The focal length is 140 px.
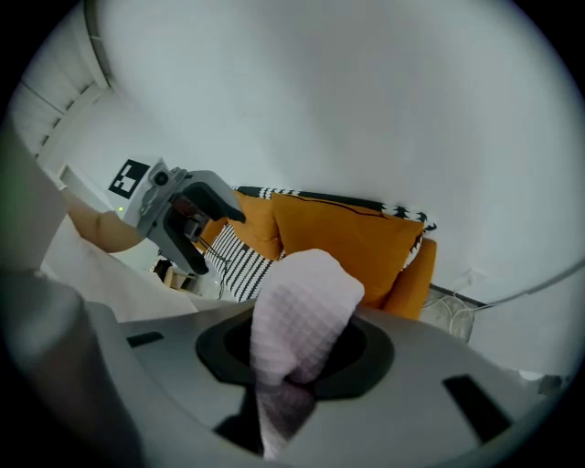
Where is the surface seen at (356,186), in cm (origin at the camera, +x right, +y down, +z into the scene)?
(19.6, -14.5, 40.8)

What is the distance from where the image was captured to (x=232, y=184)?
40.10 inches

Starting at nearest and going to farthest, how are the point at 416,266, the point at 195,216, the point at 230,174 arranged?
the point at 195,216 → the point at 416,266 → the point at 230,174

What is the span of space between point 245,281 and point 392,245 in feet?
2.651

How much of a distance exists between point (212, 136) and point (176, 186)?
0.719 meters

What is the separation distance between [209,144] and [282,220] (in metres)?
0.697

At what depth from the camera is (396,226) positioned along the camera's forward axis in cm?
29.1

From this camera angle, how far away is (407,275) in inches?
13.87

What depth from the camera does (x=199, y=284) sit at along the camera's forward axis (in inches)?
66.33

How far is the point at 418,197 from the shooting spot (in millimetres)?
294

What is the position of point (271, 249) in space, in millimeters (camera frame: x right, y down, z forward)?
(-135, 107, 775)

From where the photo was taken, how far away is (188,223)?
0.180 m

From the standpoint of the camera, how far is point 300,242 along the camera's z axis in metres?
0.511

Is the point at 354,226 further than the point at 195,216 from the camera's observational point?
Yes

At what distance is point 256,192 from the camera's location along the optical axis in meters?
0.839

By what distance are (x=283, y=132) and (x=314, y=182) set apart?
0.211 m

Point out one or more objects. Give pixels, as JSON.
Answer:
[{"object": "cloth", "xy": [307, 310]}]

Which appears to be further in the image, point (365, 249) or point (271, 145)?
point (271, 145)
